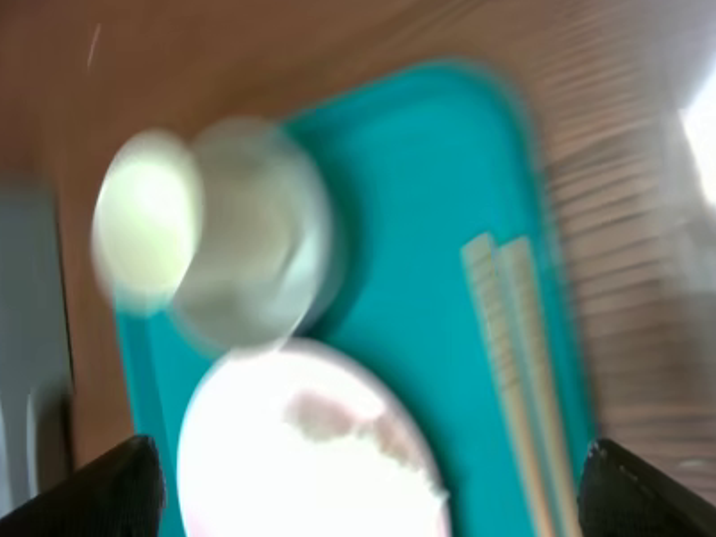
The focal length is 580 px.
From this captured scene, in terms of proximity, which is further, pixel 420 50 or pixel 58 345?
pixel 58 345

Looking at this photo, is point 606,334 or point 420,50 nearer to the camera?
point 606,334

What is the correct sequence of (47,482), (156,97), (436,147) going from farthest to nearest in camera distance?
1. (47,482)
2. (156,97)
3. (436,147)

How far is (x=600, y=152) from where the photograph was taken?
25.7 centimetres

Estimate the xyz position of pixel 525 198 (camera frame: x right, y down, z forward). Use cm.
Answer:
(8.0, -3.3, 27.2)

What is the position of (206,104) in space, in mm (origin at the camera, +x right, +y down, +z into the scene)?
(-101, -110, 387)

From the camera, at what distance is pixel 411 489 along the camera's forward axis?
0.306 m

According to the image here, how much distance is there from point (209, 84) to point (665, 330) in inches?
12.11

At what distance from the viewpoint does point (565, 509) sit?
10.57 inches

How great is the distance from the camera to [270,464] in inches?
14.20

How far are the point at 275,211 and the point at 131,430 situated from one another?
9.16 inches

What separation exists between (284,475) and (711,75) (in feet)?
1.001

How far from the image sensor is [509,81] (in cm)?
27.8

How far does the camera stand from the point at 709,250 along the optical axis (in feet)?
0.765

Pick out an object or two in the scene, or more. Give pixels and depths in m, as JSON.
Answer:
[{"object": "plate", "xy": [311, 480], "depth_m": 0.344}]

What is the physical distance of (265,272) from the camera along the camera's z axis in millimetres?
317

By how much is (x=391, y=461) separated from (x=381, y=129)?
0.178 m

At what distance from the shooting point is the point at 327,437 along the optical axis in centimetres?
33.6
